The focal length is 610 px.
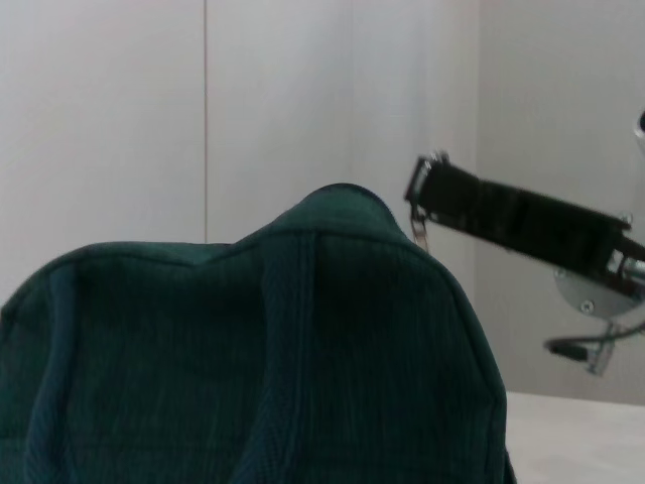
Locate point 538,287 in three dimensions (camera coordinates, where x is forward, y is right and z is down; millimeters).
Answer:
(1526, 550, 106)

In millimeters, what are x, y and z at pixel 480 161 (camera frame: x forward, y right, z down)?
(1588, 423, -214)

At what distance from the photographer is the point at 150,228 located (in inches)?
23.33

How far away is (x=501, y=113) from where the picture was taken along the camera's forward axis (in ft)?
5.12

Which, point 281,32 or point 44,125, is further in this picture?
point 281,32

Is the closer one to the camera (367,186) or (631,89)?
(367,186)

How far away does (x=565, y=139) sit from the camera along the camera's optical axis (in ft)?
4.89

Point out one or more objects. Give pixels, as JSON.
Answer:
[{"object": "bag", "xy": [253, 364]}]

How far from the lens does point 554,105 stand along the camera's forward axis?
1.50 metres

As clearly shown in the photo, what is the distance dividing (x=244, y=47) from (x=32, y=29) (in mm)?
278

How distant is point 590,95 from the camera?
1466 millimetres

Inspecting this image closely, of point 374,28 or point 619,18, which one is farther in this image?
point 619,18

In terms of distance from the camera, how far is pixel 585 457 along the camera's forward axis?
1.823ft

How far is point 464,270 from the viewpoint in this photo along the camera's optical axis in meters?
1.50

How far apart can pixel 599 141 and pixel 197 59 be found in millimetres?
1134

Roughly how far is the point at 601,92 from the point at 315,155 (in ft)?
3.03

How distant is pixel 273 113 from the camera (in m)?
0.77

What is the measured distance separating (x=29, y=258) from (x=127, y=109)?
167mm
